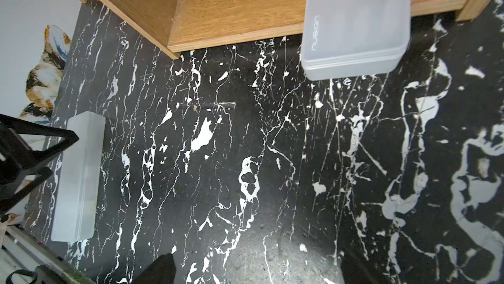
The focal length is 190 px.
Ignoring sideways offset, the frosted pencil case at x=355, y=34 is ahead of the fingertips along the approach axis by 10.0 cm.
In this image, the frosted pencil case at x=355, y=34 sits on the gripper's right.
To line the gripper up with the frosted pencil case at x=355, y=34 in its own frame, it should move 7.2 cm right and 10.2 cm up.
